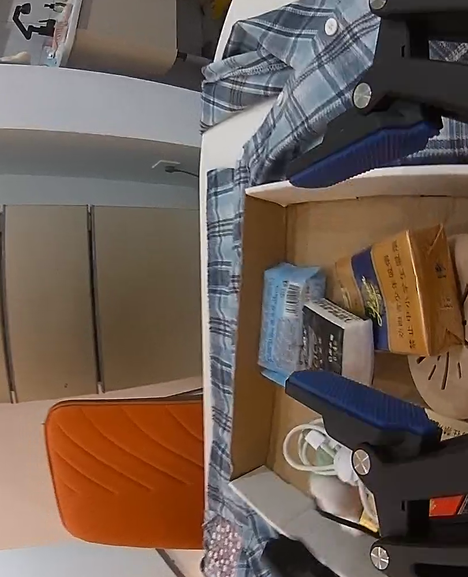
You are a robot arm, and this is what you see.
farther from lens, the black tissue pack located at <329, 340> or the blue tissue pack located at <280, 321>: The blue tissue pack.
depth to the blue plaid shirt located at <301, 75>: 0.204 m.
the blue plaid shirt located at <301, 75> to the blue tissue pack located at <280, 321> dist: 0.167 m.
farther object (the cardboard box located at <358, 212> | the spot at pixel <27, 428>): The spot at pixel <27, 428>.
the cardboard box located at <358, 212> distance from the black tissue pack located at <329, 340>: 0.085 m.
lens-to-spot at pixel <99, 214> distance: 0.885 m.
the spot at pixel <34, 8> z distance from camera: 1.068 m.
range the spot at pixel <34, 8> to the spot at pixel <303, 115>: 1.761 m.
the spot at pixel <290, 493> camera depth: 0.253 m.
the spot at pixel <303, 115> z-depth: 0.203 m.
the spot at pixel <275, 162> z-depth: 0.236 m.
